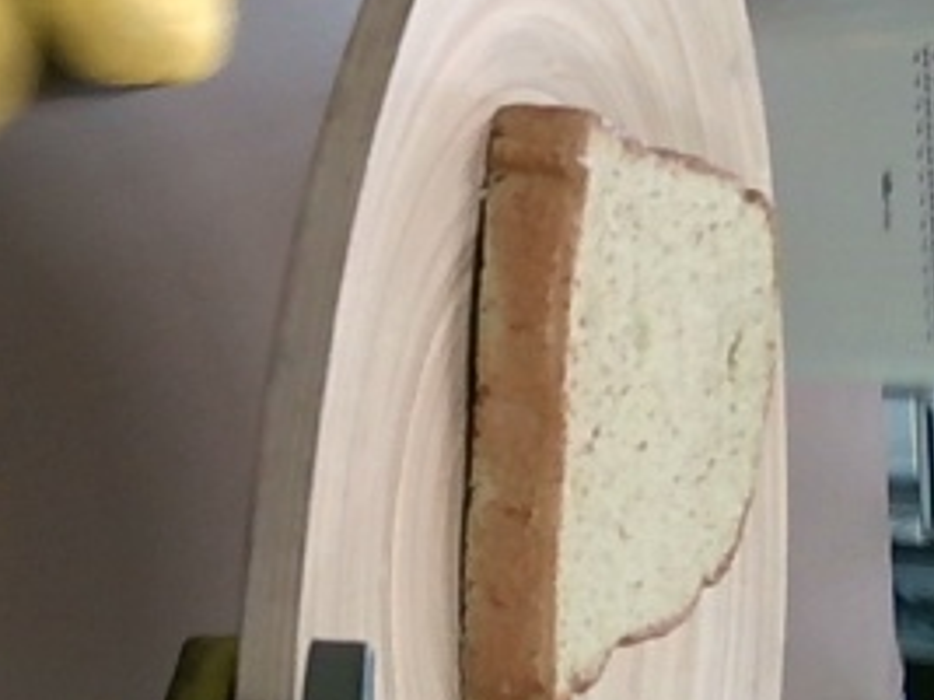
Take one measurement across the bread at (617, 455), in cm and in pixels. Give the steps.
Physical span ≈ 9.5 cm
Edges: (606, 668), (635, 140)
Span in pixels = √((635 - 606)² + (668 - 140)²) = 529 px
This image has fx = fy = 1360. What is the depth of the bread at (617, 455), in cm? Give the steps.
Distance = focal length · physical span / span in pixels = 1360 · 9.5 / 529 = 24.4 cm
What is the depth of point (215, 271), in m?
0.42
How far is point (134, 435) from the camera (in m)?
0.39
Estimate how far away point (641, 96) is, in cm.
28.3
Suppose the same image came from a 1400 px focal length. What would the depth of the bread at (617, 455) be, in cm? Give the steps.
Distance = focal length · physical span / span in pixels = 1400 · 9.5 / 529 = 25.1 cm
